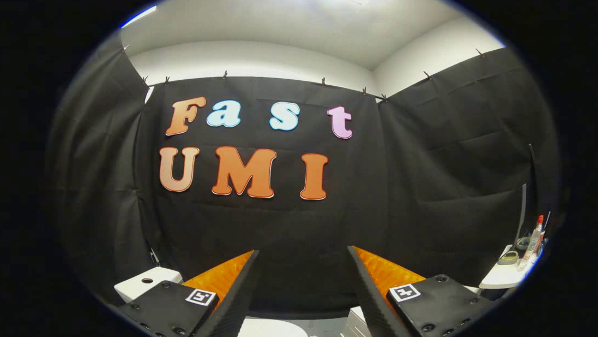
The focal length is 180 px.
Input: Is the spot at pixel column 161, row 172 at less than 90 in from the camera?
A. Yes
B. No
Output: A
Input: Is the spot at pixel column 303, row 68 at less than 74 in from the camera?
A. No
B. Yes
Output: A
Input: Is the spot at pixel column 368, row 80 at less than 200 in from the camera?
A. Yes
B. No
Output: A
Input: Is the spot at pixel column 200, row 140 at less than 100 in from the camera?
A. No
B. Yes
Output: B
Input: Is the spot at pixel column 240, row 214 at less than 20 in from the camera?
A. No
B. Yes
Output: A
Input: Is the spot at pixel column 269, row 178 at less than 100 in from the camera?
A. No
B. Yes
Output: B
